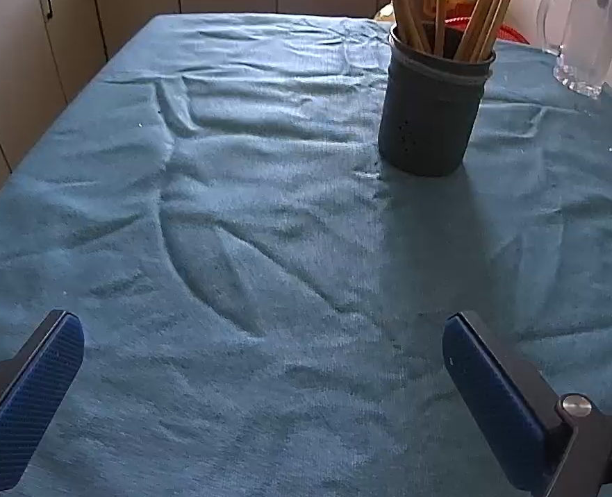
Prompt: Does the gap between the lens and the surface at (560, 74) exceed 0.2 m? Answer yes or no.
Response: yes

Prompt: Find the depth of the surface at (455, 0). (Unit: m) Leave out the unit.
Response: 1.104

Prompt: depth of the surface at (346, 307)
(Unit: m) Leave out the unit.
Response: 0.249

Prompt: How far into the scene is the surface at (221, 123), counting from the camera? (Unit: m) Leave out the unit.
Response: 0.365

